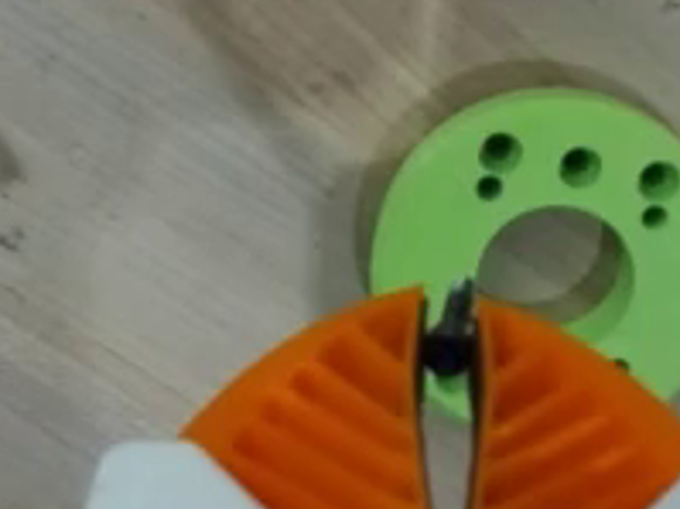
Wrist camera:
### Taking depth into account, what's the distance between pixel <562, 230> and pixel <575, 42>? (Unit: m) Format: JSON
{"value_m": 0.047}

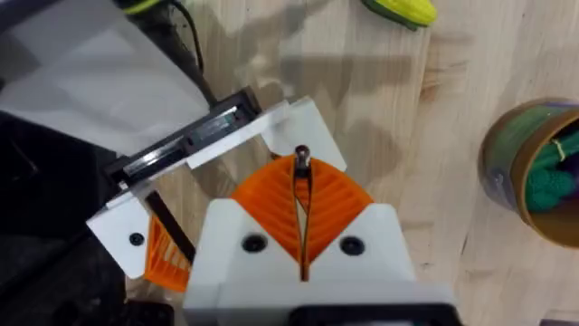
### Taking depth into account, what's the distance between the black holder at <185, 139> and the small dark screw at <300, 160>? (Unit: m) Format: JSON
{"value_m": 0.070}

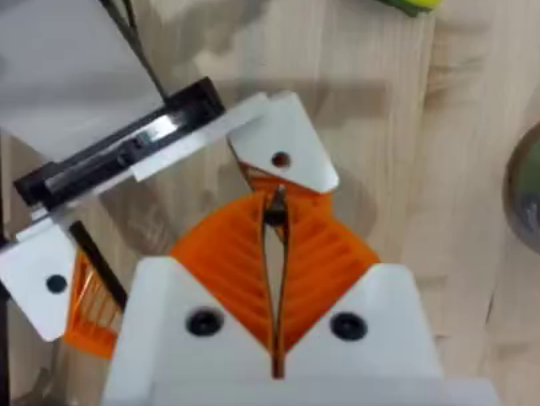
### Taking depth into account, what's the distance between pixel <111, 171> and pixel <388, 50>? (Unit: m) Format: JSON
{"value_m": 0.268}

